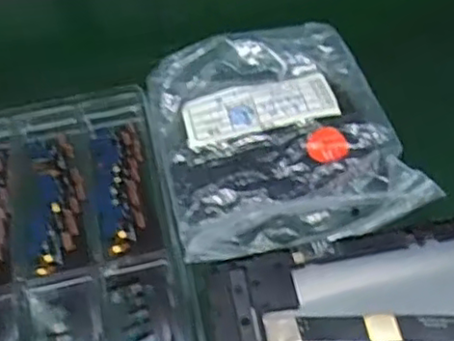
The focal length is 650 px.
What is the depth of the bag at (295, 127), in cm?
40.8
